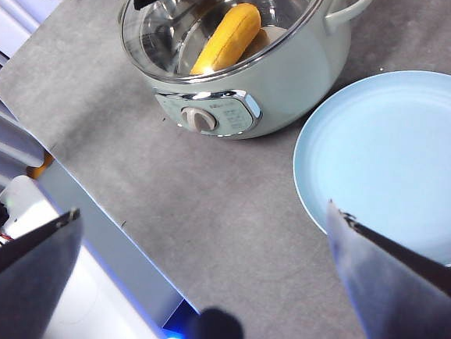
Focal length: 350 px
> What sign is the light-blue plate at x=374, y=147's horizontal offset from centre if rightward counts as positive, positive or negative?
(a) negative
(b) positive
b
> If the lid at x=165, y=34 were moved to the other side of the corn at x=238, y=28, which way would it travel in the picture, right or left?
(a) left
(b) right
b
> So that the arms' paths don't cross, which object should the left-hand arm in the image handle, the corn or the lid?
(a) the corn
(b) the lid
b
